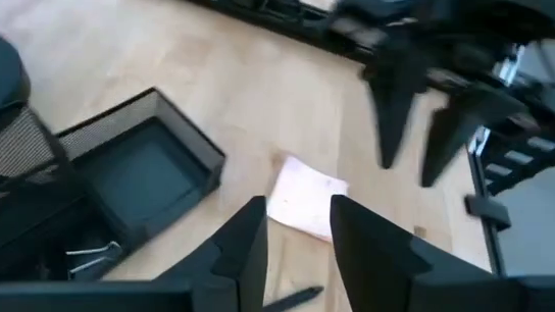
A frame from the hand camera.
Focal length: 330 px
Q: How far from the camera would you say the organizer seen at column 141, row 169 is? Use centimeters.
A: 31.2 centimeters
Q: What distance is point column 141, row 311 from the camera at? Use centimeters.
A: 3.6 centimeters
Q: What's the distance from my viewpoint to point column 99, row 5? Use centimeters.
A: 41.7 centimeters
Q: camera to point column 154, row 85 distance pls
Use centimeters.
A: 37.2 centimeters
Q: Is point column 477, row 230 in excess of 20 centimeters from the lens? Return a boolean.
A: true
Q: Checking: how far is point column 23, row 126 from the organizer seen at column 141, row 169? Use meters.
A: 0.112 meters
